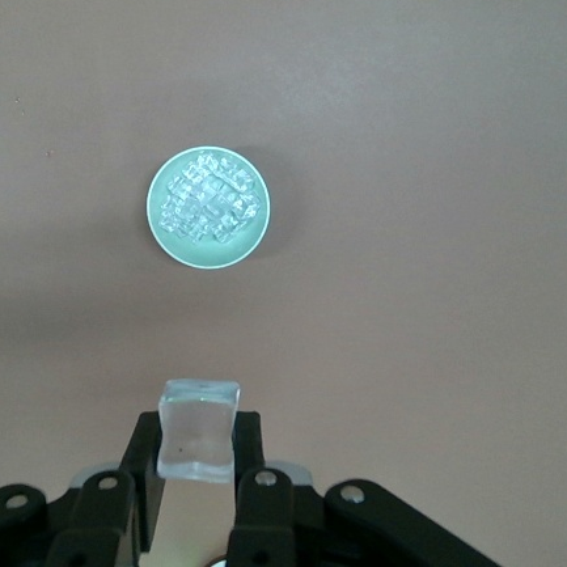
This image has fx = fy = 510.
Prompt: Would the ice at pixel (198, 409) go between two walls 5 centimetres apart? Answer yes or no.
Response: yes

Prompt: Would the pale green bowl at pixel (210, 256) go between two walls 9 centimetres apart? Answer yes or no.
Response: no

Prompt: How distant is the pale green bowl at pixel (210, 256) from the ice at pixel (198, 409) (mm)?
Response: ~426 millimetres

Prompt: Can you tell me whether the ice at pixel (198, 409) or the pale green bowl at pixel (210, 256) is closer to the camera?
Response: the ice

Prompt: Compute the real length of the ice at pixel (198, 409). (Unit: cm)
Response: ~3.1 centimetres

